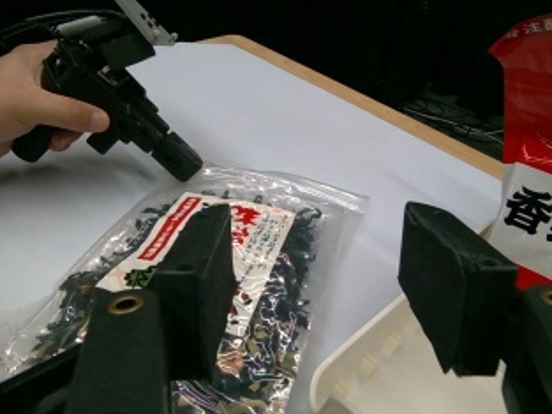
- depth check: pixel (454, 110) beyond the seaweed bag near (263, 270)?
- yes
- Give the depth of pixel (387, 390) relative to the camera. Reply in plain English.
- Pixel (387, 390) has a depth from the camera of 0.230 m.
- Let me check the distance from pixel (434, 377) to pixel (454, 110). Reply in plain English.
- The 3D distance between pixel (434, 377) and pixel (454, 110) comes to 2.093 m.
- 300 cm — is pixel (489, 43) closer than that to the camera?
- yes
